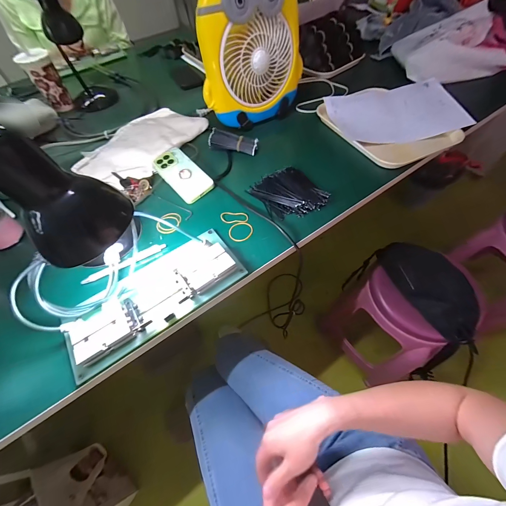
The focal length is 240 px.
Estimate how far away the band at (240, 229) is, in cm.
45.9
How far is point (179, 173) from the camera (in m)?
0.53
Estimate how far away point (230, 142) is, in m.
0.58
